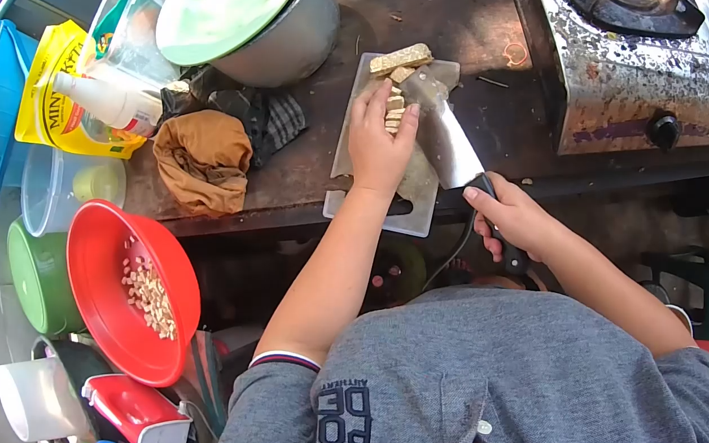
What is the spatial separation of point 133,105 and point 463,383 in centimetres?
57.5

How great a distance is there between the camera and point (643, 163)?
13.39 inches

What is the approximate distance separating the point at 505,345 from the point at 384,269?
2.678 ft

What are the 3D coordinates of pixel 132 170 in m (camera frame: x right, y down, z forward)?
(-0.458, -0.094, 0.601)

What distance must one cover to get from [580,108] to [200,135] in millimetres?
470

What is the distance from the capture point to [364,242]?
373mm

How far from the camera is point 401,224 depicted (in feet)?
1.432

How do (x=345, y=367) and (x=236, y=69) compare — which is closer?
(x=345, y=367)

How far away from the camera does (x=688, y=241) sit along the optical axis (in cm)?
101.0

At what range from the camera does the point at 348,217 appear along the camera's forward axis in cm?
37.4

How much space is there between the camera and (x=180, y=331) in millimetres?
437

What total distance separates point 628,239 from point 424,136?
1.204 meters

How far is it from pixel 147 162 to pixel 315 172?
37.8 cm

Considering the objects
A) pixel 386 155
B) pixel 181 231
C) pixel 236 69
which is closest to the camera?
pixel 386 155

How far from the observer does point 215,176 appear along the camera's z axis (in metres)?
0.473

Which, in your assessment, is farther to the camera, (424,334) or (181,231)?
(181,231)

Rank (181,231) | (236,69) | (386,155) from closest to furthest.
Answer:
1. (386,155)
2. (236,69)
3. (181,231)

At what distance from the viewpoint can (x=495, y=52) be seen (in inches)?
16.03

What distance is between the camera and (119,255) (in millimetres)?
603

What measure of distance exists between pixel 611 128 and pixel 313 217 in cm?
39.5

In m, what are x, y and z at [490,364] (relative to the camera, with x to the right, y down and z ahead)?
(0.094, 0.104, 0.221)

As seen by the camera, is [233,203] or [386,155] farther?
[233,203]

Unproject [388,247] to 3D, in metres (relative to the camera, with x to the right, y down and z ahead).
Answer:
(0.100, 0.077, 1.030)
